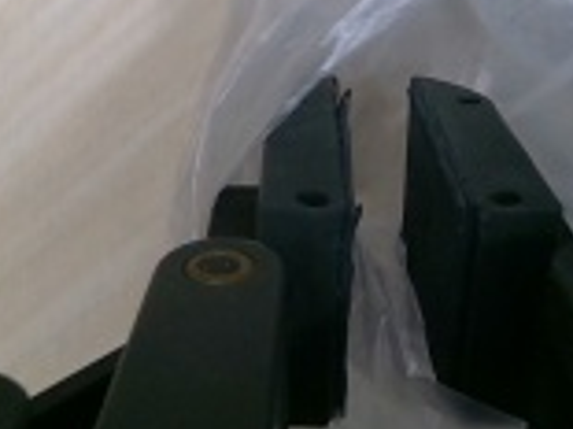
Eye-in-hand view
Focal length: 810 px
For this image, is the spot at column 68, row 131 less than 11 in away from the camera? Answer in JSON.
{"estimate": true}
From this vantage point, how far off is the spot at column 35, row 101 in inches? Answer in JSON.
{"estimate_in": 4.7}
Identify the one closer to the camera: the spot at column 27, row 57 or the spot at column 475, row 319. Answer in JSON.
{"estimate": "spot at column 475, row 319"}
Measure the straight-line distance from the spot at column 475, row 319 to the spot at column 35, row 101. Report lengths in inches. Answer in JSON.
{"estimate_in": 2.9}
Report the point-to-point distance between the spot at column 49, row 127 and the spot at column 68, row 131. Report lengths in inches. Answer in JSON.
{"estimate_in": 0.1}
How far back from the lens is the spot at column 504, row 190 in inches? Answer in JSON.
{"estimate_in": 3.3}
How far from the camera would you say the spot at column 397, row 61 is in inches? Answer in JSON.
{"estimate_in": 4.5}
